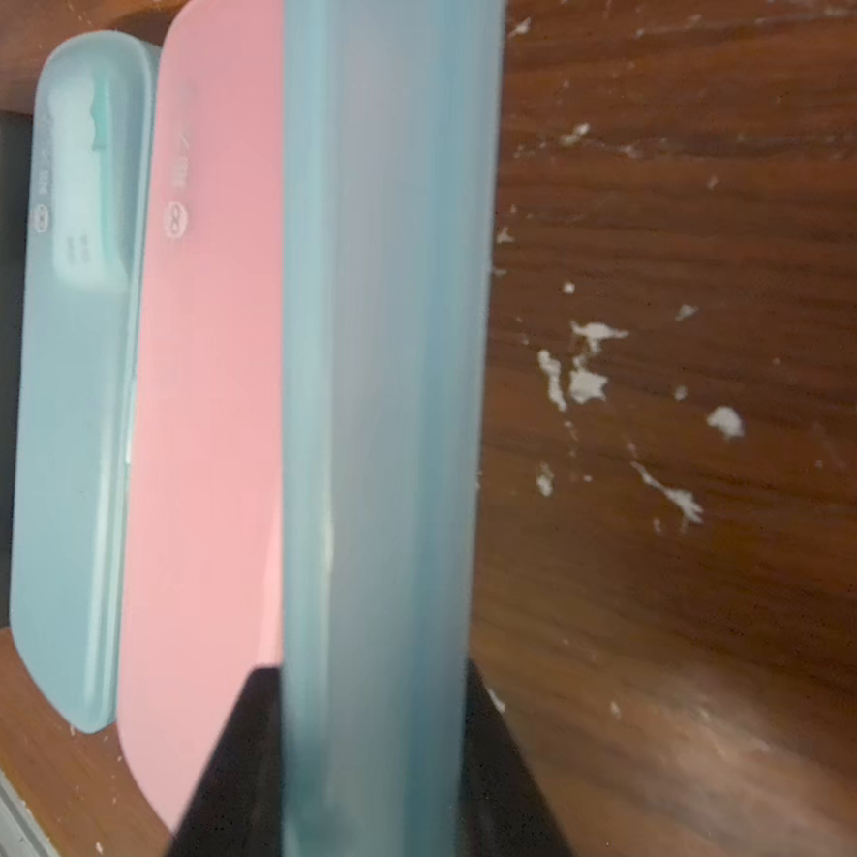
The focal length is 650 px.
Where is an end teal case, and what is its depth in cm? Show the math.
Position in the image: (93, 112)
Endpoints: (54, 706), (100, 32)
Size in the image = √((100 − 54)² + (706 − 32)²) = 676 px
Physical size ≈ 21.7 cm
Depth = focal length × physical size ÷ size in the image = 650 × 21.7 ÷ 676 = 20.9 cm
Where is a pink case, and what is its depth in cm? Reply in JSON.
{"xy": [202, 560], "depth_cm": 17.6}
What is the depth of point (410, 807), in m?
0.066
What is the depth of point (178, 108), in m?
0.177
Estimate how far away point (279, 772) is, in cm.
7.0
